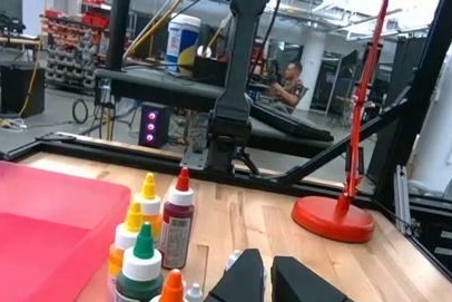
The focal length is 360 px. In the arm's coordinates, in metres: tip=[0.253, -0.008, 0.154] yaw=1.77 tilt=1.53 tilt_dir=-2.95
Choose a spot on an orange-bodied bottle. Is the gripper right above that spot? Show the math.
Orange-bodied bottle: at (127, 229)
Spot straight below the gripper: below the image
Offset right in the image ≈ -0.084 m
Offset up in the image ≈ 0.169 m
Image right, in the arm's axes = (cos(yaw), sin(yaw)) = (cos(1.77), sin(1.77)) = (-0.198, 0.980)
Image up, in the arm's axes = (-sin(yaw), cos(yaw)) = (-0.980, -0.198)
Move = offset right × image right + offset up × image up = -0.084 × (-0.198, 0.980) + 0.169 × (-0.980, -0.198) = (-0.149, -0.116) m
Goal = tip + move = (0.253, -0.008) + (-0.149, -0.116) = (0.104, -0.124) m
Length of the move = √((-0.149)² + (-0.116)²) = 0.189 m
Lined up (within 0.02 m)? 0.189 ≥ 0.02, so no
